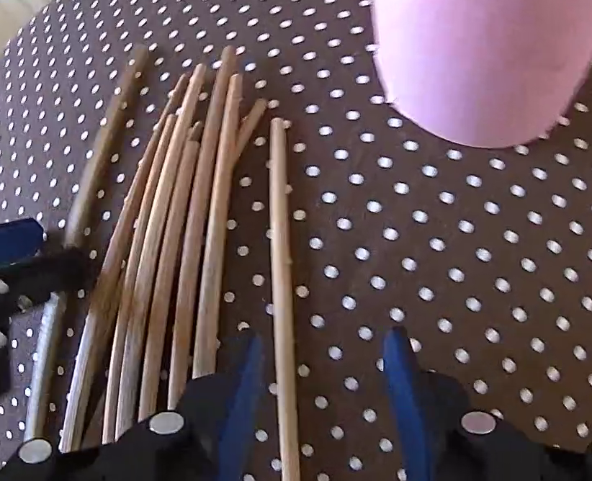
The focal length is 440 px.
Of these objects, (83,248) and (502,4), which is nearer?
(502,4)

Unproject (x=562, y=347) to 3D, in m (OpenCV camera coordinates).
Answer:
(0.087, 0.036, 0.124)

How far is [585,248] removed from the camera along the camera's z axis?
0.130 m

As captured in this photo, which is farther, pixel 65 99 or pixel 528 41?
pixel 65 99

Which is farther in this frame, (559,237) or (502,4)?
(559,237)

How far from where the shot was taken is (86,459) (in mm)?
75

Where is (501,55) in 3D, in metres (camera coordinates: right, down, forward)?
(0.052, -0.047, 0.097)

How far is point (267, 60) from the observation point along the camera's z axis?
177mm

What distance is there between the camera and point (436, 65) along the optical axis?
0.383 ft

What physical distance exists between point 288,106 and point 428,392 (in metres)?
0.121

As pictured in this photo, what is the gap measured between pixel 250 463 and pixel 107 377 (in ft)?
0.205

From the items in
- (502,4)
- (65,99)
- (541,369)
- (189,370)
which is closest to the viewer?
(502,4)

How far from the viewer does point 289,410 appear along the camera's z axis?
0.443 ft

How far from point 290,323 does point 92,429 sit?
9.0 cm

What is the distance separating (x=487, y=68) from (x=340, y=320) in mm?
90

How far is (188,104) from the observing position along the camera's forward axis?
0.171m

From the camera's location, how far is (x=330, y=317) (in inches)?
5.69

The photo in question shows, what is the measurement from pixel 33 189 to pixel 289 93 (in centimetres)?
13.1

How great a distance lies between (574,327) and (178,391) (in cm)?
13.5

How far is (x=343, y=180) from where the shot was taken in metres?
0.156

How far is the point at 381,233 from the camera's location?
14.8 cm

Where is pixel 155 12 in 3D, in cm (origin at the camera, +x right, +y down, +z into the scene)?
(-7.5, -11.8, 20.3)

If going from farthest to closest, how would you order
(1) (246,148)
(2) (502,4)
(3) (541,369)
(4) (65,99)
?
(4) (65,99) > (1) (246,148) > (3) (541,369) > (2) (502,4)
